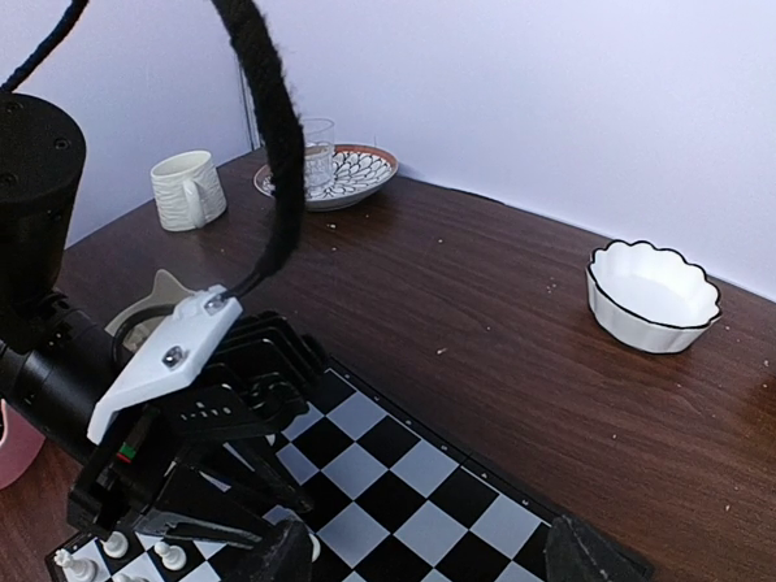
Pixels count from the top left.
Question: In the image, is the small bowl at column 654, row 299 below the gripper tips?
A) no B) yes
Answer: A

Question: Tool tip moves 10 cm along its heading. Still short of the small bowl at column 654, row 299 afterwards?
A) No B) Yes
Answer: B

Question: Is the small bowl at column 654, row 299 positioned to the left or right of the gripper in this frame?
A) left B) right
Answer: B

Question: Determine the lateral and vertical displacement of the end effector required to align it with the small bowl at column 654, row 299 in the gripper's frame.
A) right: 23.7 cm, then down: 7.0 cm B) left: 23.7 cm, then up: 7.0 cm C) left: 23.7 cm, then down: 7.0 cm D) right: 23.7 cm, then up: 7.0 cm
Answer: A

